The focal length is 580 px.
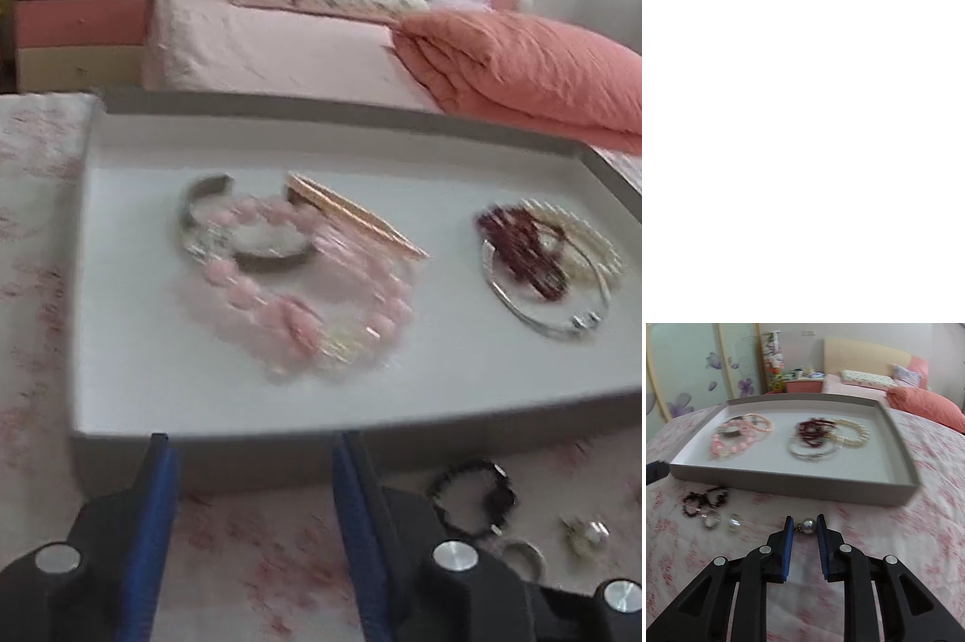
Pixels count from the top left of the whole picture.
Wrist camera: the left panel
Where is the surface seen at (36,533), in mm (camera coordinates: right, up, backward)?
(-78, -60, -139)

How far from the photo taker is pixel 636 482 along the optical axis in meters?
0.203

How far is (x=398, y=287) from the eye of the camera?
23.3cm

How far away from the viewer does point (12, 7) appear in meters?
1.469

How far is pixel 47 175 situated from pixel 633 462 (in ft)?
0.983

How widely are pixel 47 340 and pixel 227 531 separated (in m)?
0.094

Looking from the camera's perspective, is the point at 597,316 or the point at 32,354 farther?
the point at 597,316

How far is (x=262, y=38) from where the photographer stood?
1339 millimetres

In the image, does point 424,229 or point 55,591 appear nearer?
point 55,591

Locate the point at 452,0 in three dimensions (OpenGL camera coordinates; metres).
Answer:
(0.512, 1.164, -1.843)

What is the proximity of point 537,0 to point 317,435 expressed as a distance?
2.813 m

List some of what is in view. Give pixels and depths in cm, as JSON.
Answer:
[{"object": "metal cuff", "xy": [249, 259], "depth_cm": 22.9}]

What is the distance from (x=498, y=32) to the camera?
1149 mm

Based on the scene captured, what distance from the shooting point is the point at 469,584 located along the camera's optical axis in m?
0.071

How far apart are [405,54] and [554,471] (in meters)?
1.445

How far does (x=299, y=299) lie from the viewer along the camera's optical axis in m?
0.211

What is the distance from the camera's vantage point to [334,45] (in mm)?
1402

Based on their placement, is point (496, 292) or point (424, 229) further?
point (424, 229)
